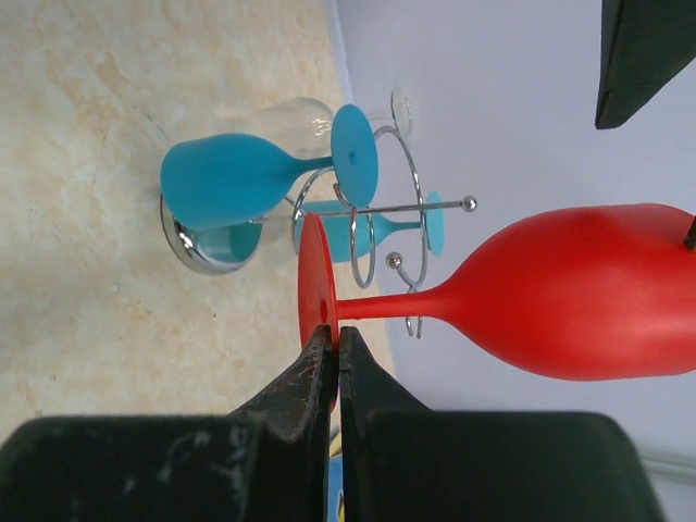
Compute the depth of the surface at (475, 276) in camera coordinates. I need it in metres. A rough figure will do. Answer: 0.17 metres
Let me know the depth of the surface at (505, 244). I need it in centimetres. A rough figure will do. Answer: 18 centimetres
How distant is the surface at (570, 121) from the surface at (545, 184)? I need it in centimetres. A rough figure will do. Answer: 11 centimetres
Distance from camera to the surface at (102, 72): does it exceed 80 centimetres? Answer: nope
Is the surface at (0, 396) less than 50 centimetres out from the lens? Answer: yep
